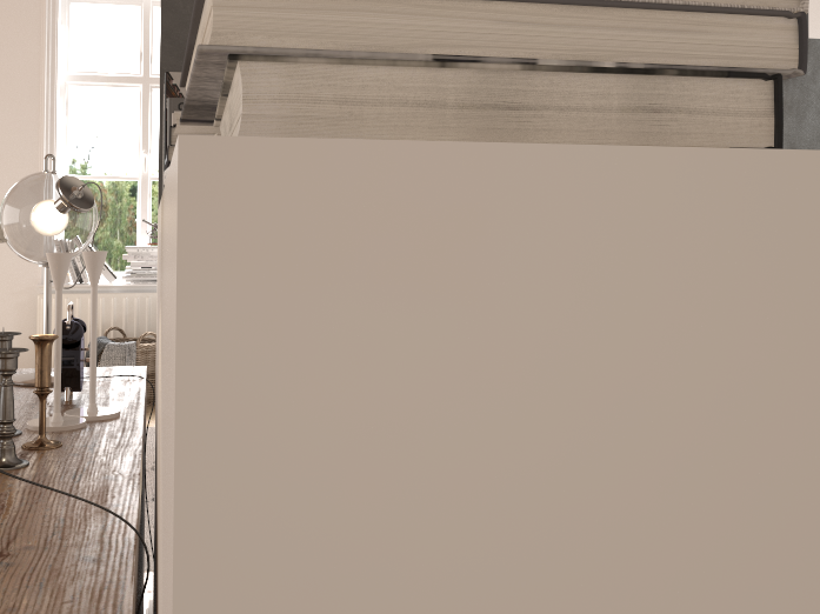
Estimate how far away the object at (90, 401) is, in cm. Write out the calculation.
Endpoints: (100, 250), (100, 421)
Physical size ≈ 26.8 cm
Size in the image = 421 - 250 = 171 px
Focal length ≈ 1040 px
Distance from the camera = focal length × physical size / size in the image = 1040 × 26.8 / 171 = 163.0 cm
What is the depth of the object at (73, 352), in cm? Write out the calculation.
Endpoints: (71, 302), (70, 401)
Physical size ≈ 17.0 cm
Size in the image = √((71 - 70)² + (401 - 302)²) = 99 px
Distance from the camera = focal length × physical size / size in the image = 1040 × 17.0 / 99 = 178.6 cm
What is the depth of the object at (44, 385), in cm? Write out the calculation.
Endpoints: (42, 333), (41, 451)
Physical size ≈ 15.8 cm
Size in the image = √((42 - 41)² + (451 - 333)²) = 118 px
Distance from the camera = focal length × physical size / size in the image = 1040 × 15.8 / 118 = 139.3 cm
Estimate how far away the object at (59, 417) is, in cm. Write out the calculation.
Endpoints: (72, 252), (49, 449)
Physical size ≈ 29.4 cm
Size in the image = √((72 - 49)² + (449 - 252)²) = 198 px
Distance from the camera = focal length × physical size / size in the image = 1040 × 29.4 / 198 = 154.4 cm
